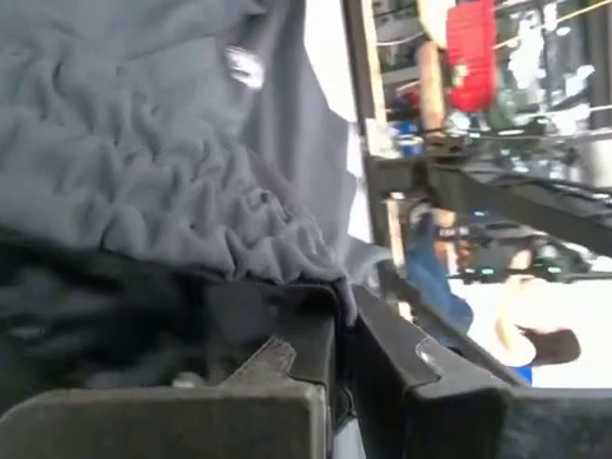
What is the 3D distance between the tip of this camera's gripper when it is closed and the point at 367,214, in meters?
0.492

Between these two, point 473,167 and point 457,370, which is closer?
point 457,370

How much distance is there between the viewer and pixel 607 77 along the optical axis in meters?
3.203

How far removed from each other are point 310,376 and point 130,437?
0.099 ft

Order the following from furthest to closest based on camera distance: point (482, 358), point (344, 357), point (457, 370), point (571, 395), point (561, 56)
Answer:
point (561, 56) > point (482, 358) > point (344, 357) > point (457, 370) > point (571, 395)

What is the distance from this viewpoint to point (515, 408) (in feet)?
0.114

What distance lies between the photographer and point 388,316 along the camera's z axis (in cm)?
8.4

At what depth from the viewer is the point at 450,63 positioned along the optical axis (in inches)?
74.49

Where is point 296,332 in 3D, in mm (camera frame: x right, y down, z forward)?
(-2, 19, 76)

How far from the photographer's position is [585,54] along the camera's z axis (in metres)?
3.217

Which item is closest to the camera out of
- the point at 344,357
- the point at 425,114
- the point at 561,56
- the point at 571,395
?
the point at 571,395

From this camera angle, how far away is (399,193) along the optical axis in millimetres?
577

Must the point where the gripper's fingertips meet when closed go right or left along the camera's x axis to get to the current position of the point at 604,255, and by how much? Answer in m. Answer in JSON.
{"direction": "right", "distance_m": 0.270}

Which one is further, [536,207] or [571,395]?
[536,207]

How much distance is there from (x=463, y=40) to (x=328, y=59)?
5.425ft

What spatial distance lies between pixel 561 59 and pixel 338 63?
3541 millimetres

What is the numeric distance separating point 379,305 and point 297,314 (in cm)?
1.8

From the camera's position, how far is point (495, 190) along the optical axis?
1.565ft

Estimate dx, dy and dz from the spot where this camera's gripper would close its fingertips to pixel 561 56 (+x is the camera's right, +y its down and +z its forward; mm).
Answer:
(2000, -1378, 3143)

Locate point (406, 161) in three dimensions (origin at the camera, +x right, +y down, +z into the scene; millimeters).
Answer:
(137, -94, 571)

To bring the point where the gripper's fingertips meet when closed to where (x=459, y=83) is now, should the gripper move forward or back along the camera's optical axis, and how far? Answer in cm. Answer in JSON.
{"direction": "forward", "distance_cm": 178.1}

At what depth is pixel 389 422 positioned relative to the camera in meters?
0.066

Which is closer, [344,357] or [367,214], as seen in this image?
[344,357]

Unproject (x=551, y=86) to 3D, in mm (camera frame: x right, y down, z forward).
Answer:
(1960, -1146, 3306)

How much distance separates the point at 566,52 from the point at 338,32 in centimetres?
353.7

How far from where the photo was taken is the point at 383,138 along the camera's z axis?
2.040ft
